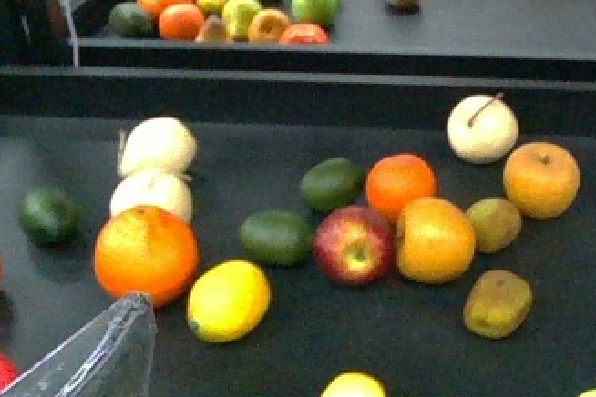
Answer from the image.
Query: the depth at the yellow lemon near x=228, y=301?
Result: 0.656 meters
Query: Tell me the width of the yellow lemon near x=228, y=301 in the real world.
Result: 0.073 meters
